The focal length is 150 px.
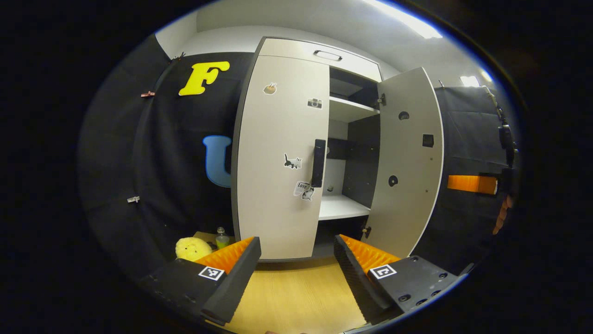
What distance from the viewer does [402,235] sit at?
332 mm

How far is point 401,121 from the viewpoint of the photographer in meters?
0.37

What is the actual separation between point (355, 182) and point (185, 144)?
92.9 cm

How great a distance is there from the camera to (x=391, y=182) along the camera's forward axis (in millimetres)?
426

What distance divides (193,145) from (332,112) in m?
0.73

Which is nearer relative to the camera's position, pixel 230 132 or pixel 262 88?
pixel 262 88

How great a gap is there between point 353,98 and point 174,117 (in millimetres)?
1009

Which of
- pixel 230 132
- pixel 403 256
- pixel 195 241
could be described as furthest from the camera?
pixel 230 132

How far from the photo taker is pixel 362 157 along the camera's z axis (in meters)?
0.63

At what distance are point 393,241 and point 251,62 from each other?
0.82 metres

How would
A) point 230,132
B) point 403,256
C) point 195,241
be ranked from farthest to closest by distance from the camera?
point 230,132 → point 195,241 → point 403,256

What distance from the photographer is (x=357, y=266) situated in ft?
0.26

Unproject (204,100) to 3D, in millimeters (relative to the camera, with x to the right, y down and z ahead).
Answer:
(-509, -435, 630)

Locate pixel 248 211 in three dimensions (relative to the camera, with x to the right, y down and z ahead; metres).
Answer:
(-0.144, 0.144, 0.415)

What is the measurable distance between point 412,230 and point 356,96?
0.71 metres

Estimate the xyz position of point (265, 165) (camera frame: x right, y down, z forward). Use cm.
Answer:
(-8.3, -1.3, 40.3)

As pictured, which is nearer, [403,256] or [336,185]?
[403,256]

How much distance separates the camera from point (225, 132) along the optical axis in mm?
696

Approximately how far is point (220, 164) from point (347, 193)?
0.69 m

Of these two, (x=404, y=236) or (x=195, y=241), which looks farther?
(x=195, y=241)

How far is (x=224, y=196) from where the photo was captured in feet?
2.45

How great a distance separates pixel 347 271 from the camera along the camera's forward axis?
0.09 meters

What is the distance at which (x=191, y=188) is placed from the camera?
0.69 metres
